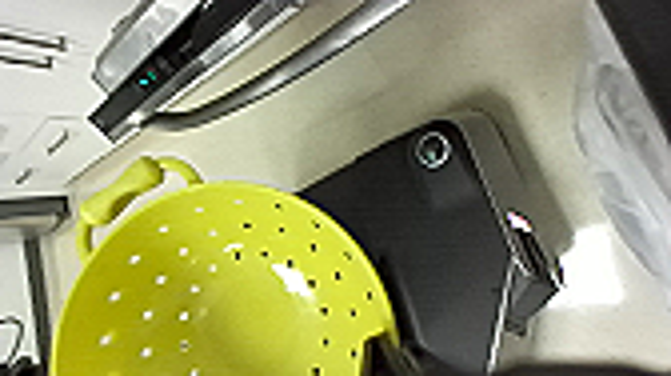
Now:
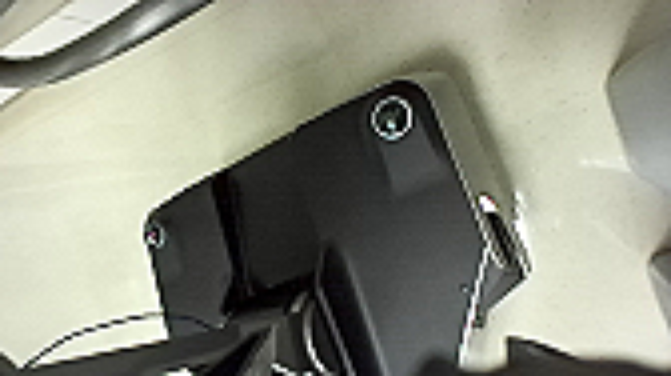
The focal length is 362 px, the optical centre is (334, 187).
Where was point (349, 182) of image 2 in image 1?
[398, 202]
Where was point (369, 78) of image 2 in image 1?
[420, 115]
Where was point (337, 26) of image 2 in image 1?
[395, 72]
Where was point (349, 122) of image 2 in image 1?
[398, 153]
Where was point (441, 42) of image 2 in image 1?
[487, 84]
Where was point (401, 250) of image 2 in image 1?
[441, 260]
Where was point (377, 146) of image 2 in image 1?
[421, 173]
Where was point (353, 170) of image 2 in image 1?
[401, 192]
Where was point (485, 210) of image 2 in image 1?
[513, 225]
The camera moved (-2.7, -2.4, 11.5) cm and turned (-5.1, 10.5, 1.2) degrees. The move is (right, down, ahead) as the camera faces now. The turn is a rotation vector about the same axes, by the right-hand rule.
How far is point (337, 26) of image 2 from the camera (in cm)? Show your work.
Same point in image 1: (395, 72)
Lens distortion: small
With the camera's turn undone = (395, 72) rotated by (5.1, -10.5, -1.2) degrees = (326, 37)
Shift in x = 326 - 337 = -11 px
Pixels from centre = 326 - 334 = -8 px
Depth = (focal length * move right - pixels from centre * move ahead) / shift = (362 * (-2.7) - (-8) * 11.5) / (-11) = (-977.4 - (-92)) / (-11) = -885.4 / (-11) = 80.5 cm
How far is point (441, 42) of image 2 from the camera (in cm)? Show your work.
Same point in image 1: (487, 84)
Lens distortion: small
With the camera's turn undone = (487, 84) rotated by (5.1, -10.5, -1.2) degrees = (414, 53)
Shift in x = 414 - 441 = -27 px
Pixels from centre = 414 - 334 = 80 px
Depth = (focal length * move right - pixels from centre * move ahead) / shift = (362 * (-2.7) - 80 * 11.5) / (-27) = (-977.4 - 920) / (-27) = -1897.4 / (-27) = 70.3 cm
